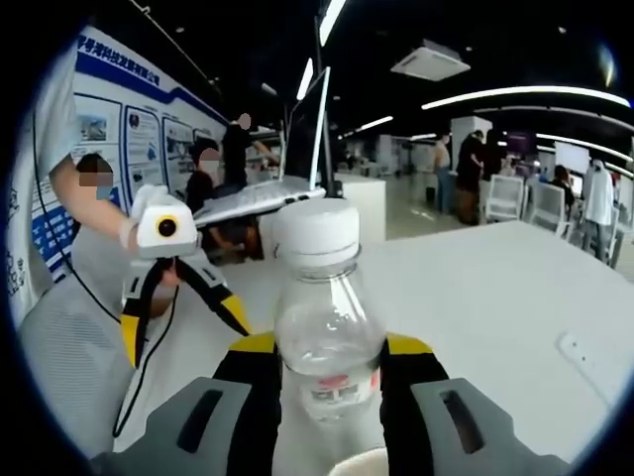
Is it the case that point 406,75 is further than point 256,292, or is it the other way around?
point 406,75

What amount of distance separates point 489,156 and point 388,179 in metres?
2.594

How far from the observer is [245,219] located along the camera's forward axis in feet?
1.115

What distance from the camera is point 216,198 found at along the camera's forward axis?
538mm

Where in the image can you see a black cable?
(139, 387)

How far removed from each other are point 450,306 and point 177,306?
0.465 m

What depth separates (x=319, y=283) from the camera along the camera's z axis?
0.249 ft

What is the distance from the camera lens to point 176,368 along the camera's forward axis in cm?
18.0

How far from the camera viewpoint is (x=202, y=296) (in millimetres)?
202

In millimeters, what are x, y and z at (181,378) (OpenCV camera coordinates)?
(-178, 166, 167)

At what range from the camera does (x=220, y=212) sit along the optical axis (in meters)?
0.326

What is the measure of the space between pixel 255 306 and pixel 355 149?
4749 mm

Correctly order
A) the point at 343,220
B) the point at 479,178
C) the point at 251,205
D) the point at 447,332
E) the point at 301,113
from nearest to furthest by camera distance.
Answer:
1. the point at 343,220
2. the point at 447,332
3. the point at 251,205
4. the point at 301,113
5. the point at 479,178

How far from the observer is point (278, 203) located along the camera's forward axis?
0.346 m

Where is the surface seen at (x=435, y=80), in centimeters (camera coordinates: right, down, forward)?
(186.8, -279.7, 247.2)

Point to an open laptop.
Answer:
[287,164]

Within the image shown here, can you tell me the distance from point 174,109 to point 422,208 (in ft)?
14.879

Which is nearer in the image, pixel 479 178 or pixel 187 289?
pixel 187 289

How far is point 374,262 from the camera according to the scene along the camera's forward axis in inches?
16.82
